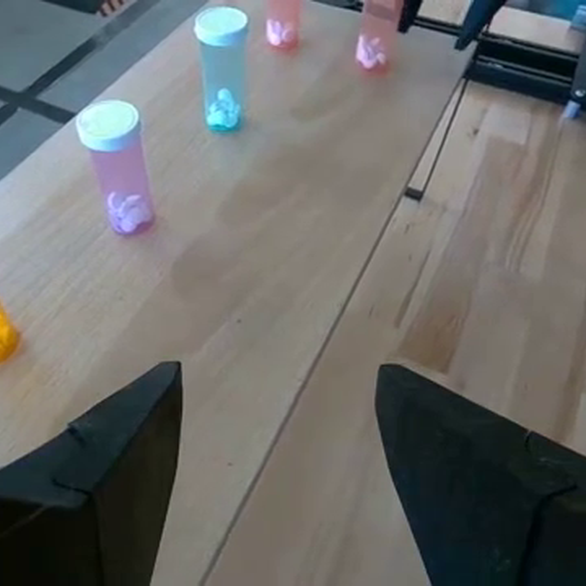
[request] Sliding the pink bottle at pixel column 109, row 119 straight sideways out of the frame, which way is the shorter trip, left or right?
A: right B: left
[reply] B: left
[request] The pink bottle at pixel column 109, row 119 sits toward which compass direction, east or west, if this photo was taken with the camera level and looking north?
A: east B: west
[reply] B: west
